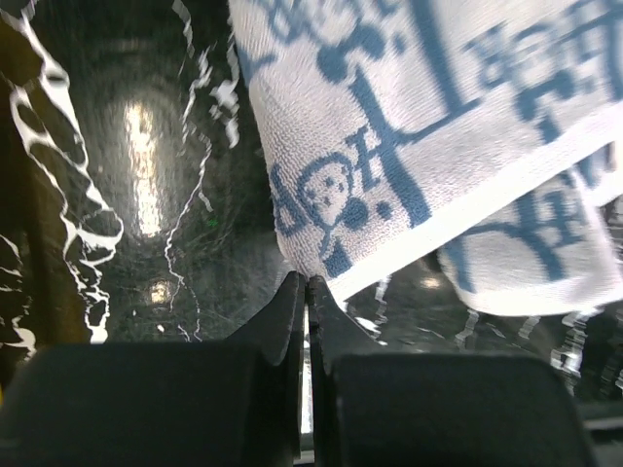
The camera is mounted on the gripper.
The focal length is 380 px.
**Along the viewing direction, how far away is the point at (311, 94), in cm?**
13.9 cm

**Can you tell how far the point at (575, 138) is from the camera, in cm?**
15.0 cm

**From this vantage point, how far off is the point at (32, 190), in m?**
0.162 m

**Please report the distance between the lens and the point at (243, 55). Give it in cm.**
13.8 cm

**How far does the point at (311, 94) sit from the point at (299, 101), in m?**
0.005 m

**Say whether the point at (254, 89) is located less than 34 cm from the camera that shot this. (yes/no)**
yes

